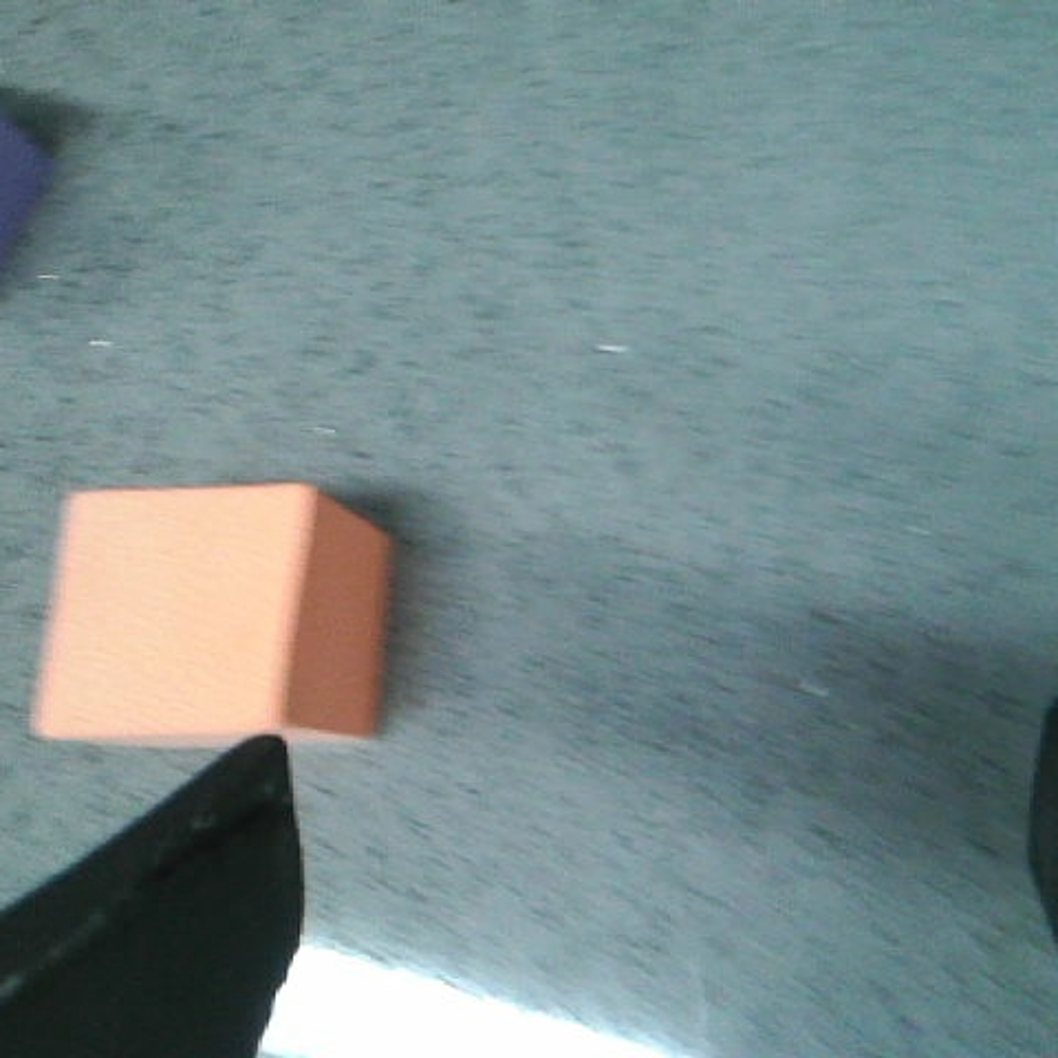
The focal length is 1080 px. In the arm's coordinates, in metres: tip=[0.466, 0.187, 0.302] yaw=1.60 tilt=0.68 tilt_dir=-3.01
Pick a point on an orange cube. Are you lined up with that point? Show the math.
Orange cube: pixel (214, 611)
Going straight down, the gripper lands at: (725, 835)
Offset right in the image ≈ -0.116 m
Offset up in the image ≈ 0.050 m
Image right, in the arm's axes = (cos(yaw), sin(yaw)) = (cos(1.60), sin(1.60)) = (-0.029, 1.000)
Image up, in the arm's axes = (-sin(yaw), cos(yaw)) = (-1.000, -0.029)
Move = offset right * image right + offset up * image up = -0.116 * (-0.029, 1.000) + 0.050 * (-1.000, -0.029) = (-0.047, -0.117) m
Goal = tip + move = (0.466, 0.187) + (-0.047, -0.117) = (0.419, 0.070) m
Length of the move = sqrt((-0.047)^2 + (-0.117)^2) = 0.126 m
Lined up (within 0.02 m)? 0.126 >= 0.02, so no
